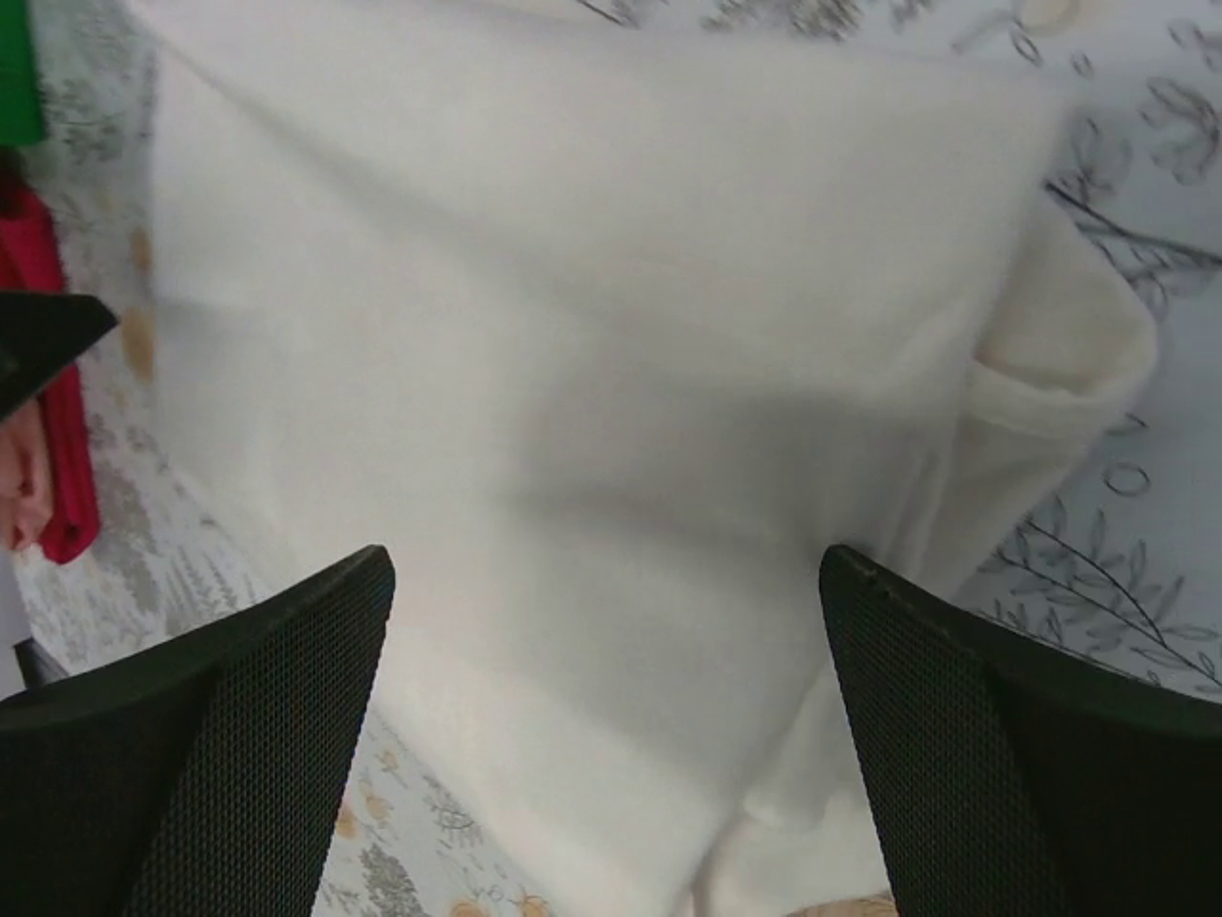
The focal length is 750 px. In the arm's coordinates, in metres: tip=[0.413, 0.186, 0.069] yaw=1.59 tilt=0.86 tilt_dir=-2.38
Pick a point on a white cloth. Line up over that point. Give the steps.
White cloth: pixel (596, 319)
Spot straight below the gripper: (679, 526)
Error right in the image ≈ -0.020 m
Error up in the image ≈ 0.045 m
Image right, in the arm's axes = (cos(yaw), sin(yaw)) = (cos(1.59), sin(1.59)) = (-0.019, 1.000)
Image up, in the arm's axes = (-sin(yaw), cos(yaw)) = (-1.000, -0.019)
Move = error right × image right + error up × image up = -0.020 × (-0.019, 1.000) + 0.045 × (-1.000, -0.019) = (-0.045, -0.021) m
Goal = tip + move = (0.413, 0.186) + (-0.045, -0.021) = (0.368, 0.165) m
Length of the move = √((-0.045)² + (-0.021)²) = 0.050 m
Lined up already (within 0.02 m)? 0.050 ≥ 0.02, so no
